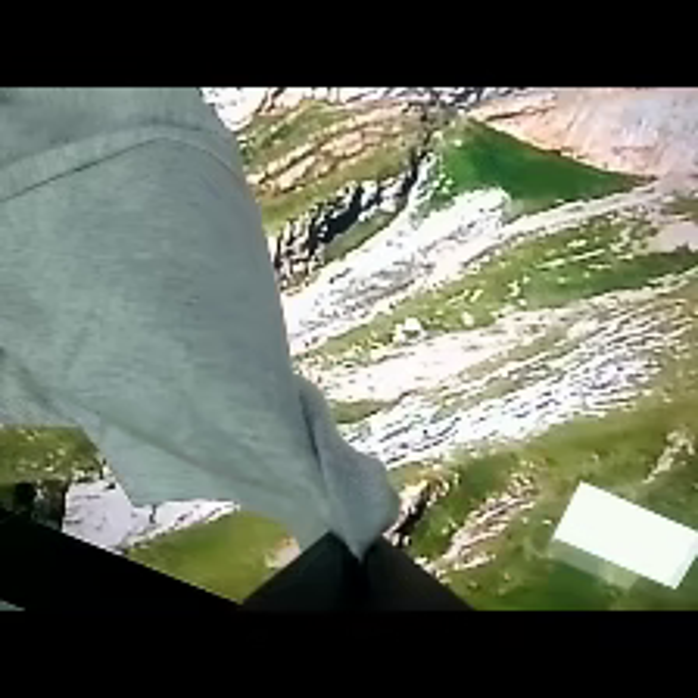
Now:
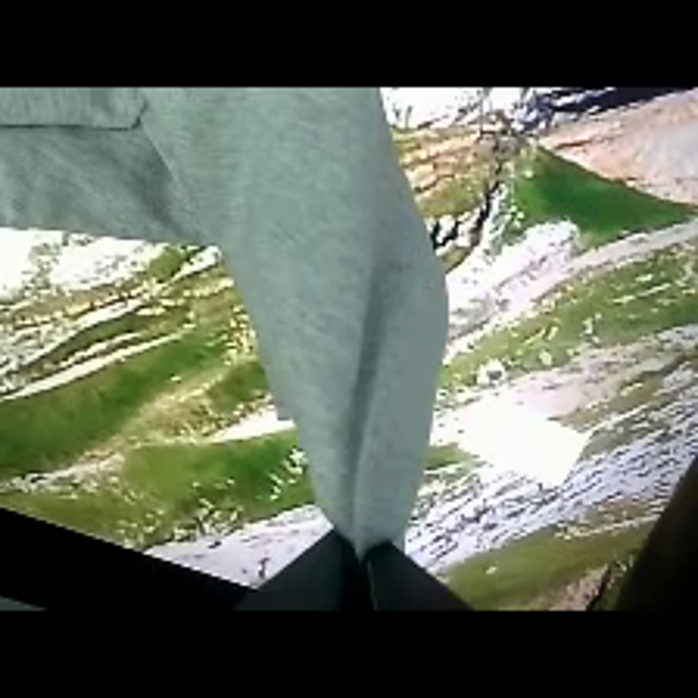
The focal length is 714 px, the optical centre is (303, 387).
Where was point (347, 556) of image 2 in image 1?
on the gripper
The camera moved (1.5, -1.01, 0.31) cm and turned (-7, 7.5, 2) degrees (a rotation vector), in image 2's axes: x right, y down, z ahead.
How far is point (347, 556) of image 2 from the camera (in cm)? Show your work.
In image 1: it moves with the camera, so can't triangulate
Depth ~ 14.4 cm
